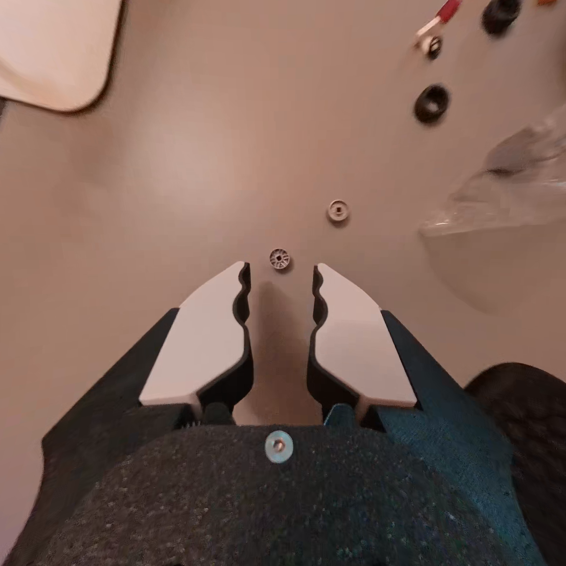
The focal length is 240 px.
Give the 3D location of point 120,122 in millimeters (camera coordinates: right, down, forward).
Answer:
(-113, -112, 165)

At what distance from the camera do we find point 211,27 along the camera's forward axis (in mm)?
163

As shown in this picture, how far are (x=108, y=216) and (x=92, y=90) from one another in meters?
0.082

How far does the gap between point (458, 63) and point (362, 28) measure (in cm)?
7.3

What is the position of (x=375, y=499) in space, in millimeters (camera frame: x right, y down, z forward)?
(16, 39, 42)

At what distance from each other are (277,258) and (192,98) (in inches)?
4.97

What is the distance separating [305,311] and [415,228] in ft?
0.337

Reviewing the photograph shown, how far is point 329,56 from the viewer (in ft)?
0.548

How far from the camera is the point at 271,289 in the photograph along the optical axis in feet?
0.577

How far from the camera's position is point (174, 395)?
0.204 feet

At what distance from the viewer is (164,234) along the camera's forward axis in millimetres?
171

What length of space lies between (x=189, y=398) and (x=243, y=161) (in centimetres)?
15.9

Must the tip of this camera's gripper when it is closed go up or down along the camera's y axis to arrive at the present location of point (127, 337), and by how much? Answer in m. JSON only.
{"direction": "down", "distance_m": 0.050}

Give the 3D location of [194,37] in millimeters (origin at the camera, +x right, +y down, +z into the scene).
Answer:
(-61, -169, 163)

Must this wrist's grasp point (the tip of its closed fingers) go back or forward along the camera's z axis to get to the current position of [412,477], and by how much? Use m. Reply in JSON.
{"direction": "back", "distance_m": 0.098}

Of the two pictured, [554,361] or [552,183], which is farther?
[554,361]

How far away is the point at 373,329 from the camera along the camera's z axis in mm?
84

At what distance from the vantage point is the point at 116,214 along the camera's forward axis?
16.9cm

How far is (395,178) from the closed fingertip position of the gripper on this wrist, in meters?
0.111

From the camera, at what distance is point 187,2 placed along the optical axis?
0.531ft

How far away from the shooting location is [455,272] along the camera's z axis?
179 millimetres

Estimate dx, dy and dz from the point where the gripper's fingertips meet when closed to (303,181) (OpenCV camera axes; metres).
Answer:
(0.016, -0.064, 0.028)

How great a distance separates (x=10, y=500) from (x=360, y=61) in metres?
0.411
